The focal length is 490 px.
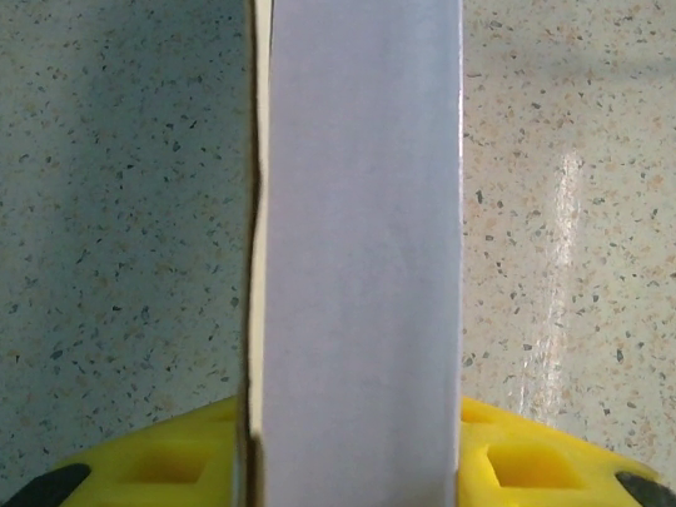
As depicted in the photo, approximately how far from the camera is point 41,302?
7.86 inches

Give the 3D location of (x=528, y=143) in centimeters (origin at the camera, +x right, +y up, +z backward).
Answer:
(8.2, 4.7, -20.7)

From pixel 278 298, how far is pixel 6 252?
0.628 feet

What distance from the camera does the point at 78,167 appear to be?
0.676 ft

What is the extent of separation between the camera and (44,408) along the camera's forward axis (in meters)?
0.195

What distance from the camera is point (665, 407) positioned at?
0.637ft

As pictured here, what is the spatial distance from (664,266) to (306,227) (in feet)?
0.646

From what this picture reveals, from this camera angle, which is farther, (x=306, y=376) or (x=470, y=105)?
(x=470, y=105)

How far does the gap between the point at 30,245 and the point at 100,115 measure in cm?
6.2

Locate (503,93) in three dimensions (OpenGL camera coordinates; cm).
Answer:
(7.2, 7.0, -20.9)

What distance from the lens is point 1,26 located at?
0.700ft

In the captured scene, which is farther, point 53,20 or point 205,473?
point 53,20

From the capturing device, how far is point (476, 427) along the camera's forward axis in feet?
0.242

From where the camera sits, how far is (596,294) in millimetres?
199

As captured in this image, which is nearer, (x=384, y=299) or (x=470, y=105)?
(x=384, y=299)

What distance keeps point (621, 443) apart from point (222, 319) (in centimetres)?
16.7

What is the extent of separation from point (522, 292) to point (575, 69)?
102 mm

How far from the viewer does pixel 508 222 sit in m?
0.203

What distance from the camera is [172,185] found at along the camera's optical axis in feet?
0.673

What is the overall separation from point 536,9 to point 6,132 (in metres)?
0.239

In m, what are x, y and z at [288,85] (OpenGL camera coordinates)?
(-0.007, 0.022, -0.064)
